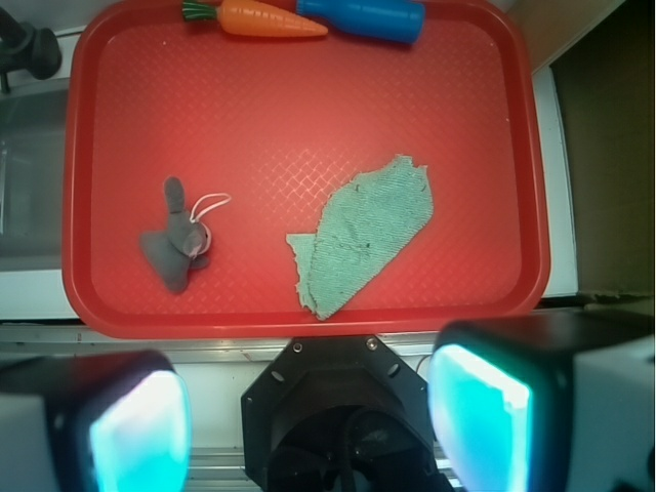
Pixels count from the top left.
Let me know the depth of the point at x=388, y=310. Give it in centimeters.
28.4 cm
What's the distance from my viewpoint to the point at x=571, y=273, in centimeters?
29.1 cm
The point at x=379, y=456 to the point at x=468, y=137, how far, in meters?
0.263 m
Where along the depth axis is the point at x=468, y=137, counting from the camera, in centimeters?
29.5 cm
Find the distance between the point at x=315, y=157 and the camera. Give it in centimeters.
29.2 cm
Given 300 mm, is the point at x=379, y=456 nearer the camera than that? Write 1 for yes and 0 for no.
1
